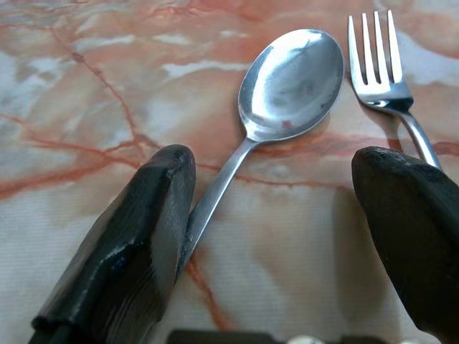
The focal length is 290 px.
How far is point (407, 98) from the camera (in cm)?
11.9
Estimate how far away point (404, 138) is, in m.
0.11
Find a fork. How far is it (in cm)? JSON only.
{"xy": [388, 94], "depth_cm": 12.2}
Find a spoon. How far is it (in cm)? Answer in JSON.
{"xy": [290, 86], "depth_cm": 12.3}
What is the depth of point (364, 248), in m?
0.09
